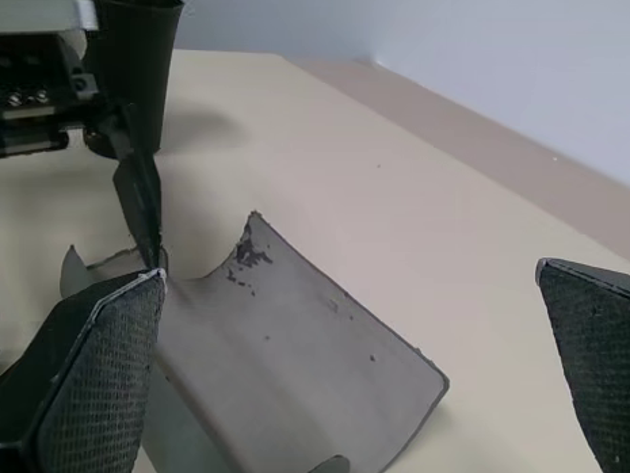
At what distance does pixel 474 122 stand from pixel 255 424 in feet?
1.975

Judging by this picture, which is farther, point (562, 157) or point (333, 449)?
point (562, 157)

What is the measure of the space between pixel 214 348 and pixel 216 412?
0.039m

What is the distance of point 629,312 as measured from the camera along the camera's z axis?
0.246 ft

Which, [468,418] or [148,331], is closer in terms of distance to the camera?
[148,331]

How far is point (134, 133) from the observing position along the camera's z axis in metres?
0.238

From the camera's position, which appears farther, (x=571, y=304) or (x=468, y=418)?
(x=468, y=418)

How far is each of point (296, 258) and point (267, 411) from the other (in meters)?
0.096

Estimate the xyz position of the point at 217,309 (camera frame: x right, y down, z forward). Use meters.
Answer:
(-0.052, 0.039, 0.284)

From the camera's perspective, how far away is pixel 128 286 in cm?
8.3

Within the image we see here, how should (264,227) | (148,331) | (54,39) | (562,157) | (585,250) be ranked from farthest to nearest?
(562,157), (585,250), (264,227), (54,39), (148,331)

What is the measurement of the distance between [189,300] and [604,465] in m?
0.234

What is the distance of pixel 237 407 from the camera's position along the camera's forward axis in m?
0.230

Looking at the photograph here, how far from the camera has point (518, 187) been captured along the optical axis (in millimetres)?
544

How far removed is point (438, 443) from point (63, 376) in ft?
0.690

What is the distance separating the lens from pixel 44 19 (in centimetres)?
16.3

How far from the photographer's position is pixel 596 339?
0.271 feet

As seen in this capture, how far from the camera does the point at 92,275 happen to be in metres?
0.252

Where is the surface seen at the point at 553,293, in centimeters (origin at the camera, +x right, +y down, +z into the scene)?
(4.2, 1.0, 9.6)

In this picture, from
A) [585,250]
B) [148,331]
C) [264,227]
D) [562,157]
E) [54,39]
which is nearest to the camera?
[148,331]

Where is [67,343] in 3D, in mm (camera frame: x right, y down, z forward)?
(-31, 13, 65)

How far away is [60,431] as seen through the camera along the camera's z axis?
0.058 metres

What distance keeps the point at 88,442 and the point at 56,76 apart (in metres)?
0.185
